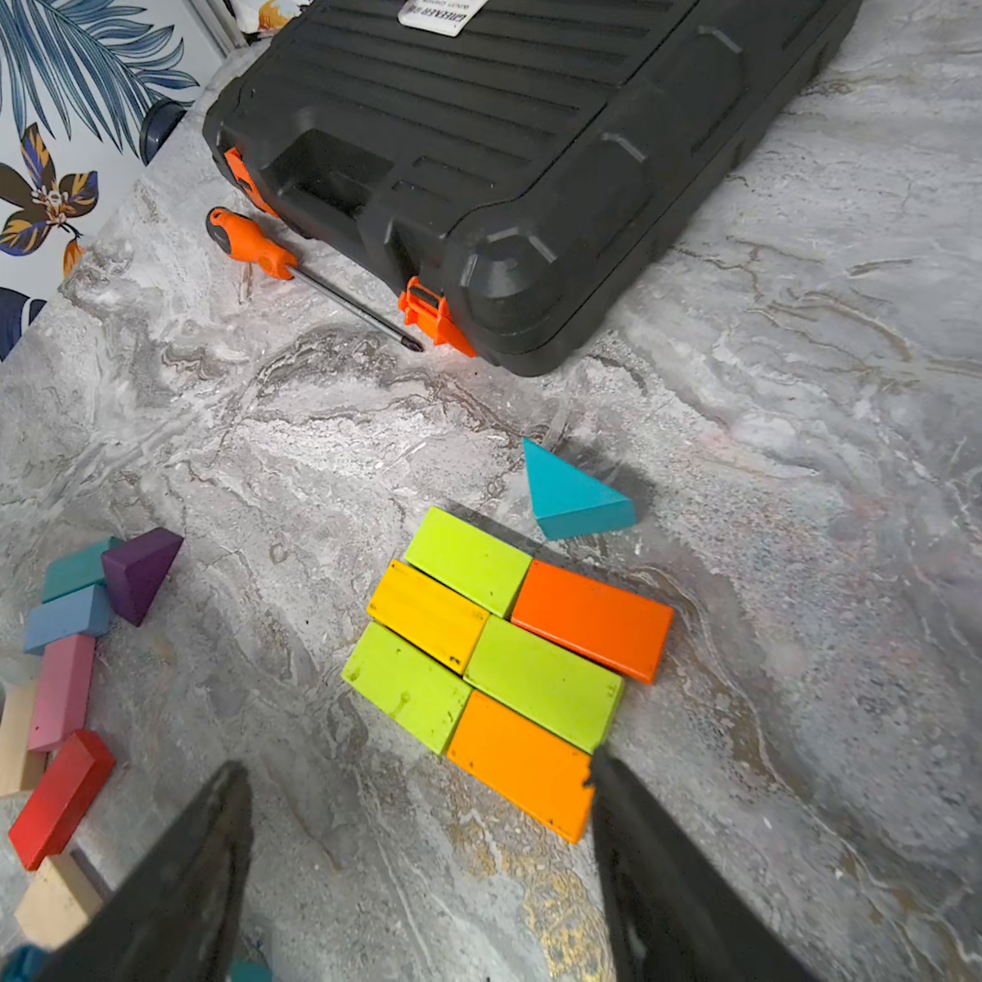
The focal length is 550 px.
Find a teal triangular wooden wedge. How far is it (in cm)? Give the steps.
Pixel: (576, 506)
Edges: (547, 537), (584, 473)
Apparent size = √((584 - 547)² + (537 - 473)²) = 74 px
Real size ≈ 3.3 cm
Distance = focal length × real size / apparent size = 550 × 3.3 / 74 = 24.5 cm
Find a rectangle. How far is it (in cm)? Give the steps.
Pixel: (604, 622)
Edges: (519, 593), (663, 647)
Apparent size = √((663 - 519)² + (647 - 593)²) = 154 px
Real size ≈ 6.1 cm
Distance = focal length × real size / apparent size = 550 × 6.1 / 154 = 21.8 cm
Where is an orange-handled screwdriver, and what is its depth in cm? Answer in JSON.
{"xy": [238, 236], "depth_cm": 43.9}
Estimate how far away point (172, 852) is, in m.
0.07
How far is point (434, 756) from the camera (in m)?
0.25
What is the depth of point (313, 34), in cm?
41.6
